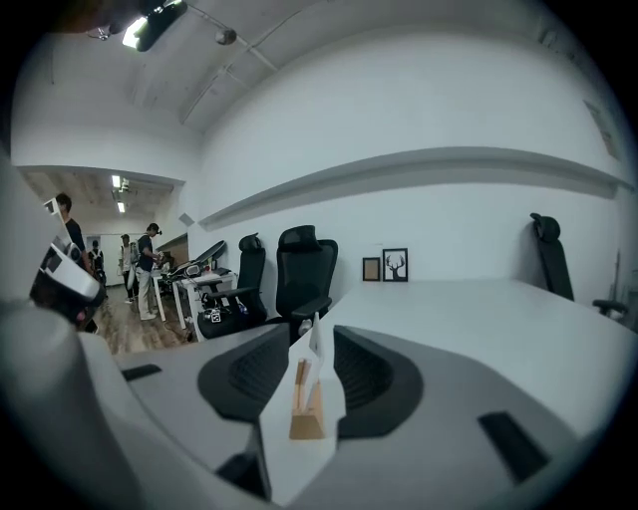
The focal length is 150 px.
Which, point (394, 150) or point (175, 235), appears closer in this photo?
point (394, 150)

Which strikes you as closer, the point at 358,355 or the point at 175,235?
the point at 358,355

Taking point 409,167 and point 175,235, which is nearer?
point 409,167

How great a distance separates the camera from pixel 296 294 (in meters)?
1.02

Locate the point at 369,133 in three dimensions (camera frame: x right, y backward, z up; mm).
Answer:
(329, -730, 723)

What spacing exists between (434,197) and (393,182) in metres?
0.26

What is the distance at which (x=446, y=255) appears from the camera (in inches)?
27.79

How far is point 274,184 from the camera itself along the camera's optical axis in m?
1.09

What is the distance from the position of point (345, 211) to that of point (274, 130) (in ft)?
3.18

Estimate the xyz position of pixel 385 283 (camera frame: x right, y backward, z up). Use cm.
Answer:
(42.2, -84.0, -17.0)

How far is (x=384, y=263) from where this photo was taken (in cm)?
87.8

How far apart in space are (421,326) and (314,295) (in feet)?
2.18

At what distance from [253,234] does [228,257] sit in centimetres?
65.1

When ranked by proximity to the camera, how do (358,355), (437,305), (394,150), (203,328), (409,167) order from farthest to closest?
(203,328)
(409,167)
(394,150)
(437,305)
(358,355)

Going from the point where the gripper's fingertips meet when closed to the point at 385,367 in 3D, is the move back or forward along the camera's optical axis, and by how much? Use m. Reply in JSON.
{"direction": "back", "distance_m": 0.047}

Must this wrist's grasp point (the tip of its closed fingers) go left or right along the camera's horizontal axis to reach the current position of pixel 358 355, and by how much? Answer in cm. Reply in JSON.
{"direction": "right", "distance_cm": 3.4}

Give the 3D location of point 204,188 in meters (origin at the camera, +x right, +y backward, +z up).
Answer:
(-1.518, -1.728, 0.920)

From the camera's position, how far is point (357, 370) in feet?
0.26

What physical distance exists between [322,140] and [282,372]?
3.817ft

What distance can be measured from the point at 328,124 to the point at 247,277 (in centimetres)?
139.8

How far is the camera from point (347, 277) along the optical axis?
3.295ft

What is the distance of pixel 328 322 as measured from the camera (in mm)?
452

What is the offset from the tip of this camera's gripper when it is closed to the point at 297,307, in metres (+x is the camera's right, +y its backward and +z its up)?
(-0.107, -0.890, -0.307)

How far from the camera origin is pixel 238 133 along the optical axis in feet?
4.37

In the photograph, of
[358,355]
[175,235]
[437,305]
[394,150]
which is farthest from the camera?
[175,235]

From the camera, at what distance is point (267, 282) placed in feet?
4.50

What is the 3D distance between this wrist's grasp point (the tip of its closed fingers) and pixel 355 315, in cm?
42.9
